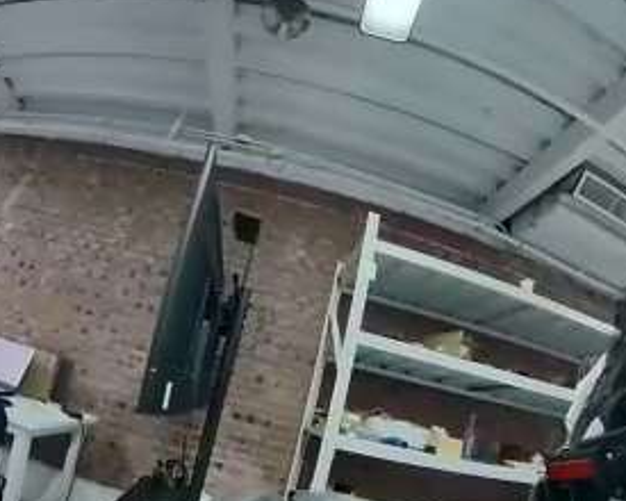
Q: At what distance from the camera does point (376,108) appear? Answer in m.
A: About 2.12m.
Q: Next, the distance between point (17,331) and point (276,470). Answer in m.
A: I'd say 1.82m.
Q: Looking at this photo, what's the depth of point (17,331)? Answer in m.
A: Around 1.65m.
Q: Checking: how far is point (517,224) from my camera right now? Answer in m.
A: That's 2.34m.
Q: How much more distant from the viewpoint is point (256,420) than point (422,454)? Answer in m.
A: Close to 0.54m.
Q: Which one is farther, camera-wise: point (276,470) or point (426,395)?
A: That would be point (426,395).
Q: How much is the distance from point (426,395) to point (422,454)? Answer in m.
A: approx 0.78m
